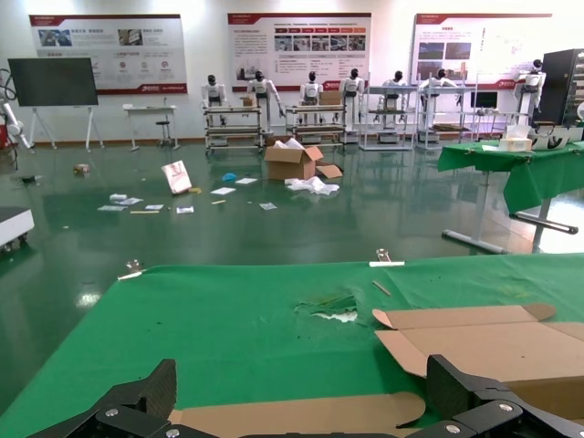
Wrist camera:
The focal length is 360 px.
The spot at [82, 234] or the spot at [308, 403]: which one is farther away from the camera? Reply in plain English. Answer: My answer is the spot at [82, 234].
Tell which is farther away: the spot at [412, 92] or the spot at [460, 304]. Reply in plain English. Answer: The spot at [412, 92] is further.
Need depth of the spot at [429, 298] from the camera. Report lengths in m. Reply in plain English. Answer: About 0.64 meters.
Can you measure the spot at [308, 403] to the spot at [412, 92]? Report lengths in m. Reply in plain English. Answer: Looks like 7.38 meters.
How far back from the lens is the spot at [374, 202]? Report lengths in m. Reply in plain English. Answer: Close to 3.82 meters.
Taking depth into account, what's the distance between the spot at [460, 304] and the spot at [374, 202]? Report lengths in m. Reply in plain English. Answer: Somewhere around 3.27 meters.
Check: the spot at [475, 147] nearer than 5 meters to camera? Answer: Yes
